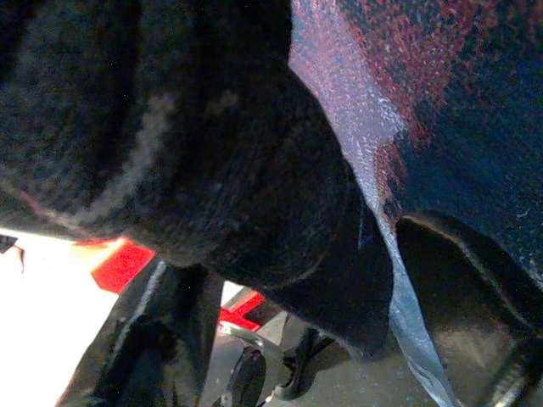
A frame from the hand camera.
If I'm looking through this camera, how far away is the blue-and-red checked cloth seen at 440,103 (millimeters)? roughly 107 mm
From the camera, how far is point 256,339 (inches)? roughly 17.5 in
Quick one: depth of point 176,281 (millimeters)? roughly 67 mm
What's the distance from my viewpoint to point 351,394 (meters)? roughly 0.696 m
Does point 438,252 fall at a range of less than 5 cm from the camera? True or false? false
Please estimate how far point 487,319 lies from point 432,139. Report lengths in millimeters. roughly 73 mm
